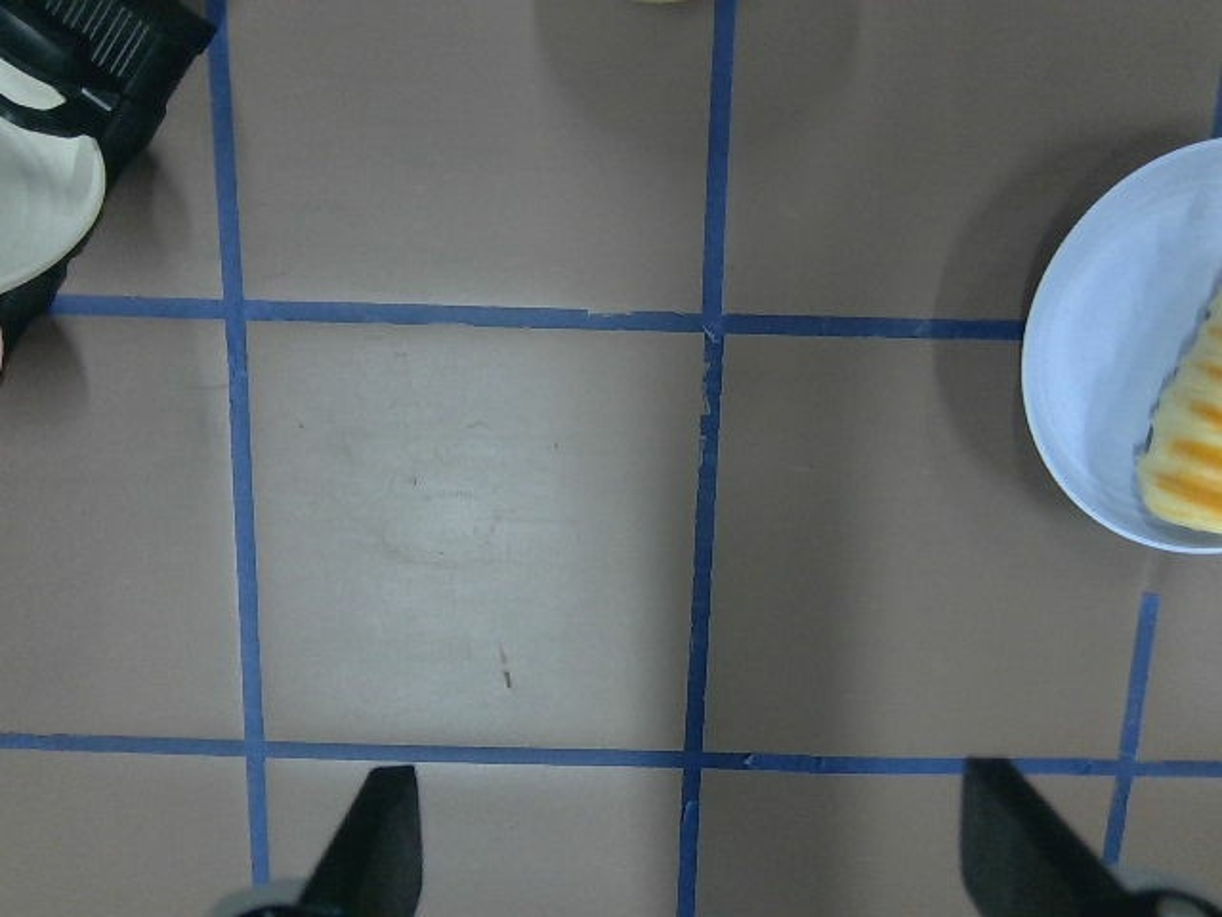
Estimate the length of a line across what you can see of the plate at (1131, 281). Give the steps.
True size ≈ 16.8 cm
Edges: (1121, 182), (1121, 533)
Size in the image = 533 - 182 = 351 px
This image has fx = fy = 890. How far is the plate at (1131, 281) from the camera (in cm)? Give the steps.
Distance from the camera = focal length × true size / size in the image = 890 × 16.8 / 351 = 42.6 cm
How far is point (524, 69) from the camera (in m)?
0.420
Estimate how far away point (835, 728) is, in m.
0.486
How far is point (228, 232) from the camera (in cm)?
43.5
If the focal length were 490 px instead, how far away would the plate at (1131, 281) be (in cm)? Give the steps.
Distance from the camera = focal length × true size / size in the image = 490 × 16.8 / 351 = 23.5 cm
